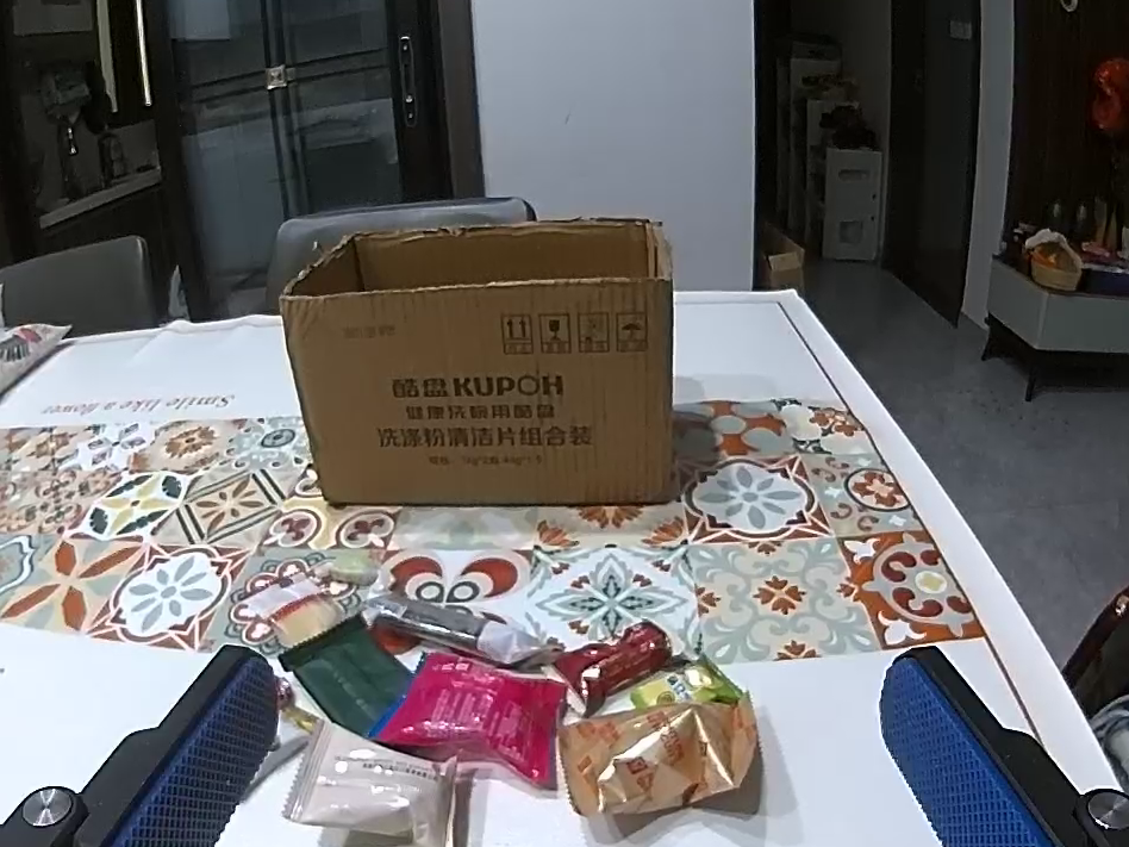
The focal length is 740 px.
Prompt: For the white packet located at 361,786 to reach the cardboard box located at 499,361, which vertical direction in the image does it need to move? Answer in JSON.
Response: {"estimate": "up"}

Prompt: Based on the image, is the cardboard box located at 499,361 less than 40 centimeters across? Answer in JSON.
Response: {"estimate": true}

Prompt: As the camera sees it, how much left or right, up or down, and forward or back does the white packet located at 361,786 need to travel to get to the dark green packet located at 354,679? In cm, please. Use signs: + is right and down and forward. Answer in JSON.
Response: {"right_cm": -2.2, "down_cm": -2.0, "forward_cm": 7.1}

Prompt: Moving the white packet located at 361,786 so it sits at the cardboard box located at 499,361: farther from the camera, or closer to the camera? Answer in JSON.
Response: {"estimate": "farther"}

